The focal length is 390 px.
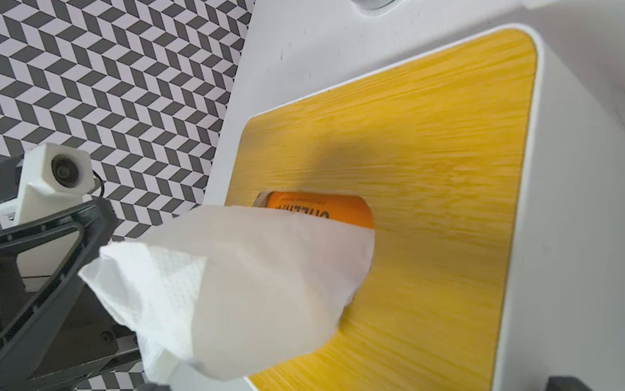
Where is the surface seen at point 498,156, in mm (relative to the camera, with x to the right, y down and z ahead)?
(48, -10, 97)

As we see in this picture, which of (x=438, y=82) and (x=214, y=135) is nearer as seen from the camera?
(x=438, y=82)

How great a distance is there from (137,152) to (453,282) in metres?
0.626

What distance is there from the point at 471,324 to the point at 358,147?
0.252 feet

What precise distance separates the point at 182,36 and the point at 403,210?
0.641 meters

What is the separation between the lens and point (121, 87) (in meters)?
0.610

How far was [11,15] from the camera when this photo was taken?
0.529 m

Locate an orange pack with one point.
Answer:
(316, 211)

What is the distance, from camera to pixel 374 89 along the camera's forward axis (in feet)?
0.491

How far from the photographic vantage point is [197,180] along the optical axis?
0.688m

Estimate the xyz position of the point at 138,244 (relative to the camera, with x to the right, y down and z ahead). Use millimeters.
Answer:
(-44, 12, 101)

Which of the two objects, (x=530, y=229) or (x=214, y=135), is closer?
(x=530, y=229)

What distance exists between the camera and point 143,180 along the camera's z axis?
640 mm

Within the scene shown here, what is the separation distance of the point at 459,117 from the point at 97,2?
651 millimetres

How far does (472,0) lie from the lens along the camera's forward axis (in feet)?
0.765

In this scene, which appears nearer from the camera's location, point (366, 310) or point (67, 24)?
point (366, 310)

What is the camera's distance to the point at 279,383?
0.154 metres

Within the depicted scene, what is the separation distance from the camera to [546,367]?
0.096 metres
